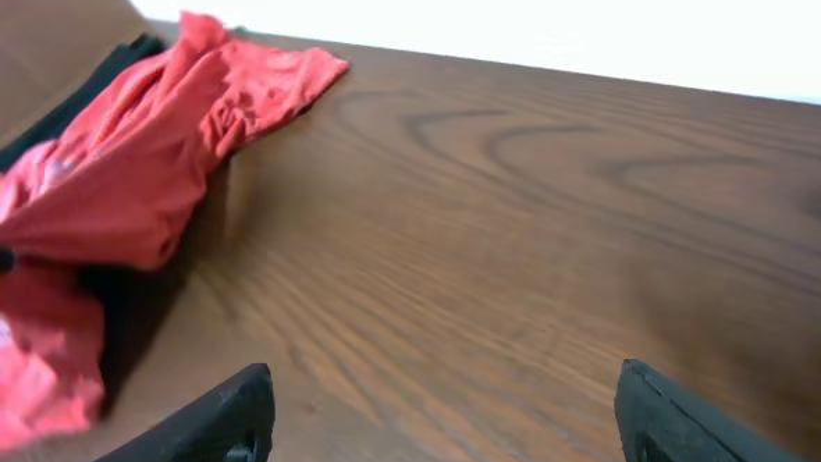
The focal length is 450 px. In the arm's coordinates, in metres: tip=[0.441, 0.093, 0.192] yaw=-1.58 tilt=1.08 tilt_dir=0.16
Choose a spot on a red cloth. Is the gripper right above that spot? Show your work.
Red cloth: pixel (103, 188)
Where the gripper would land: below the picture
Gap right in the picture ~ -0.332 m
Gap up in the picture ~ 0.225 m
Picture right, in the arm's axes = (cos(yaw), sin(yaw)) = (cos(-1.58), sin(-1.58)) = (-0.009, -1.000)
Picture up, in the arm's axes = (-sin(yaw), cos(yaw)) = (1.000, -0.009)
Move = gap right * picture right + gap up * picture up = -0.332 * (-0.009, -1.000) + 0.225 * (1.000, -0.009) = (0.228, 0.330) m
New position = tip + move = (0.441, 0.093) + (0.228, 0.330) = (0.669, 0.423) m
Length of the move = sqrt(0.228**2 + 0.330**2) = 0.401 m
Lined up (within 0.02 m)? 0.401 >= 0.02, so no
